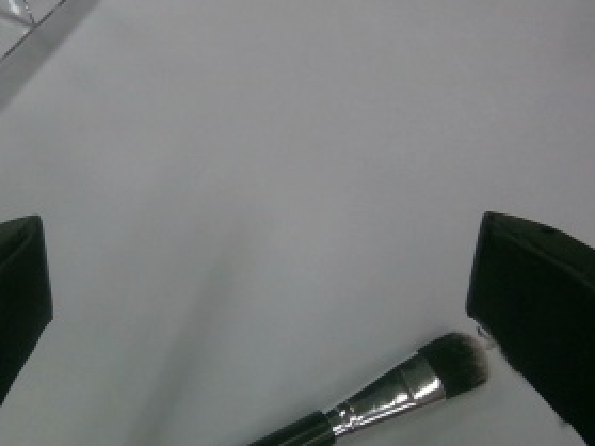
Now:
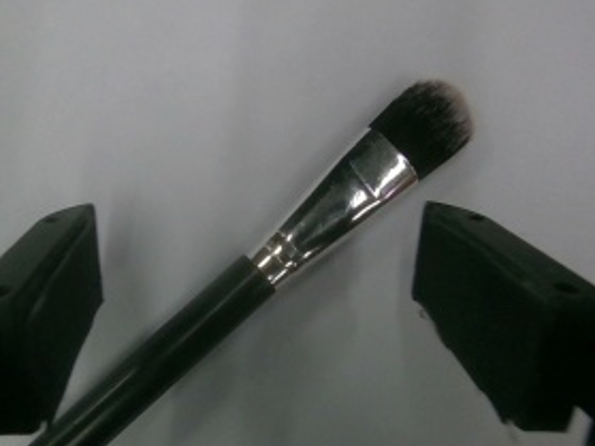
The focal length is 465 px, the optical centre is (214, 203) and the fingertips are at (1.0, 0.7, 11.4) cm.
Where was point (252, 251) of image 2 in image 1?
[325, 409]
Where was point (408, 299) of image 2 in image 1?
out of view
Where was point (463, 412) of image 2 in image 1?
out of view
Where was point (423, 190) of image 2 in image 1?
[450, 409]
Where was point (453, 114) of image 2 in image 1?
[475, 359]
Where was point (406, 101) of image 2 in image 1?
[444, 341]
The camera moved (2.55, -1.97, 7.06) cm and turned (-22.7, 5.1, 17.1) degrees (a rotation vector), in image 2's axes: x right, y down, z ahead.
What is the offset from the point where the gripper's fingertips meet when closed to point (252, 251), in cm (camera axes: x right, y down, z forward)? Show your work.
In image 1: (325, 409)
Lens distortion: small
Corrected for the turn = (325, 409) rotated by (22.7, -5.1, -17.1) degrees = (300, 182)
Parallax in y = 182 - 251 = -69 px
Pixels from centre = 182 - 203 = -21 px
Depth = (focal length * move down - pixels from centre * move ahead) / parallax = (465 * (-1.97) - (-21) * 7.06) / (-69) = (-916.05 - (-148.26)) / (-69) = -767.79 / (-69) = 11.1 cm
Right of the camera = (x - centre x) * depth / focal length = (252 - 214) * 11.1 / 465 = 0.9 cm
Down from the camera = (y - centre y) * depth / focal length = (251 - 203) * 11.1 / 465 = 1.1 cm
Offset = (right, down, depth) - fingertips = (0.9, 1.1, 11.1) - (1.0, 0.7, 11.4) = (-0.1, 0.4, -0.3) cm
Between the fingers? yes
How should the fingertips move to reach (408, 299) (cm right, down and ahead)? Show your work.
In image 1: out of view, so can't triangulate
Estimated depth ≈ 12.2 cm
Right of the camera = (x - centre x) * depth / focal length = (408 - 214) * 12.2 / 465 = 5.1 cm
Down from the camera = (y - centre y) * depth / focal length = (299 - 203) * 12.2 / 465 = 2.5 cm
Offset = (right, down, depth) - fingertips = (5.1, 2.5, 12.2) - (1.0, 0.7, 11.4) = (4.1, 1.8, 0.8) cm
Between the fingers? no
